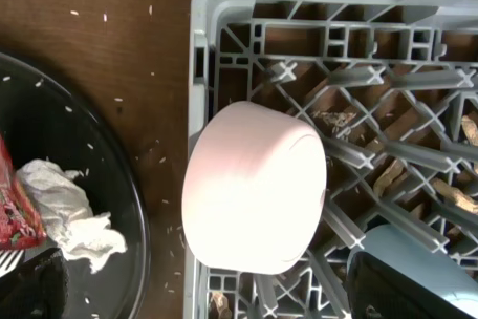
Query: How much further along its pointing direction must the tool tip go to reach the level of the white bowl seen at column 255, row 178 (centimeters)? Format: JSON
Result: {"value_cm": 8.9}
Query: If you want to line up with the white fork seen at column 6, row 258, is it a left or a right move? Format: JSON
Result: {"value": "left"}
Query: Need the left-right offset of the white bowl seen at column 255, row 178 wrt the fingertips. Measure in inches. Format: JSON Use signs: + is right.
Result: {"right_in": 1.1}
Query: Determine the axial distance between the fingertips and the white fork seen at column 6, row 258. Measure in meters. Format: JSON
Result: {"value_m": 0.177}
